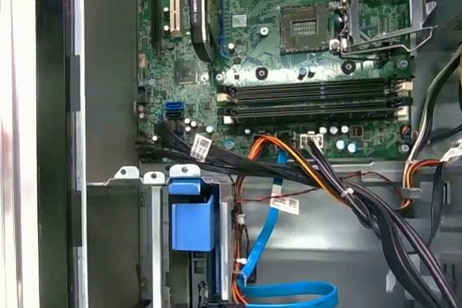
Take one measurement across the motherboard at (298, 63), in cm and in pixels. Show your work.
Physical size: about 24.6 cm
Endpoints: (138, 63), (412, 63)
Size in the image = 412 - 138 = 274 px
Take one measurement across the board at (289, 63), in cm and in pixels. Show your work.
Physical size: about 24.6 cm
Endpoints: (138, 63), (412, 63)
Size in the image = 412 - 138 = 274 px
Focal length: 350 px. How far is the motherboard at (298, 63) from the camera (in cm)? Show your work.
Depth = focal length * physical size / size in the image = 350 * 24.6 / 274 = 31.4 cm
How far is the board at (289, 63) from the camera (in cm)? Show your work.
Depth = focal length * physical size / size in the image = 350 * 24.6 / 274 = 31.4 cm
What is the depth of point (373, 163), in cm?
30.8
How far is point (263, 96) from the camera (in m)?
0.314
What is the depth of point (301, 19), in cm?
31.7
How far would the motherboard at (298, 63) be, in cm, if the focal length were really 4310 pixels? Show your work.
Depth = focal length * physical size / size in the image = 4310 * 24.6 / 274 = 387.0 cm
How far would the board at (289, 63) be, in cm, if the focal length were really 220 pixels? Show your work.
Depth = focal length * physical size / size in the image = 220 * 24.6 / 274 = 19.8 cm
